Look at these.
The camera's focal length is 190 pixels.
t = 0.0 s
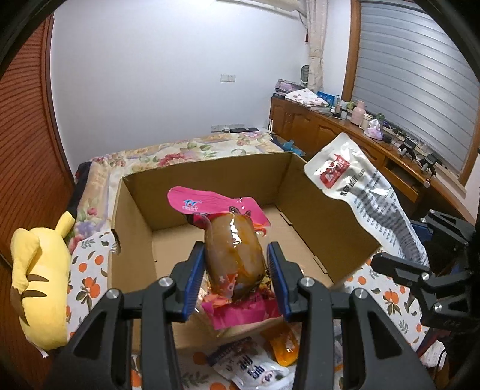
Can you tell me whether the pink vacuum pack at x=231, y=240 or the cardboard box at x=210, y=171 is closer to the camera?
the pink vacuum pack

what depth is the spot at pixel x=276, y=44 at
157.6 centimetres

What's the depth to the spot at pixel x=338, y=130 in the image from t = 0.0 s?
132.3 centimetres

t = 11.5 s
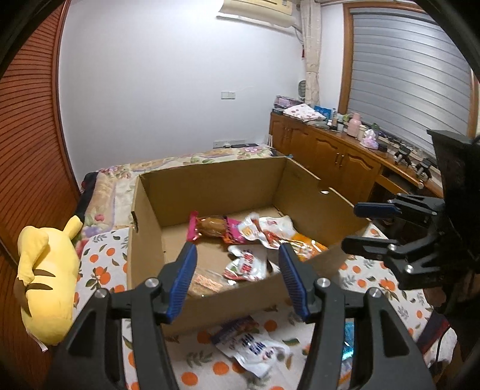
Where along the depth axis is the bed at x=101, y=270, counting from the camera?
25.0 centimetres

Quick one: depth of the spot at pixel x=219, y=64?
161.8 centimetres

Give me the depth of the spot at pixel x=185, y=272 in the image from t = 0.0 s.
8.7 centimetres

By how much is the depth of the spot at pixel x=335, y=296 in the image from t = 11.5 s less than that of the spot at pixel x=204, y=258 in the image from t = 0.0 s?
4.5 centimetres

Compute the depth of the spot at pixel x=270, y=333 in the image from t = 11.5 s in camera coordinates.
20.2 centimetres

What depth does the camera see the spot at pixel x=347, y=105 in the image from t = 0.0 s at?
144.7 centimetres

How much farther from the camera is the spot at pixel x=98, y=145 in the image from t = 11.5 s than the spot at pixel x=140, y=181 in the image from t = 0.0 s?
127.3 centimetres

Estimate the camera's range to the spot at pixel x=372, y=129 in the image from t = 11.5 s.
115.6 centimetres

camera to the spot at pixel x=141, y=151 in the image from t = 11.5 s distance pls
181.5 centimetres

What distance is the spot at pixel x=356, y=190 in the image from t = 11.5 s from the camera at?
130.4 centimetres

